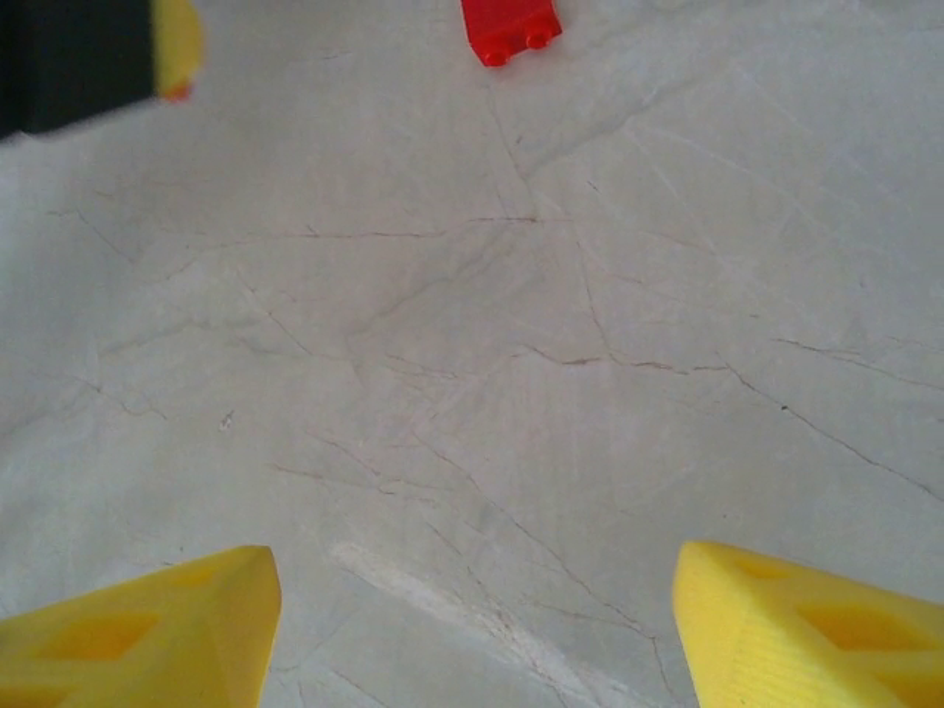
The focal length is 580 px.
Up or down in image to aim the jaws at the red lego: up
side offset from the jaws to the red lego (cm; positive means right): 1.1
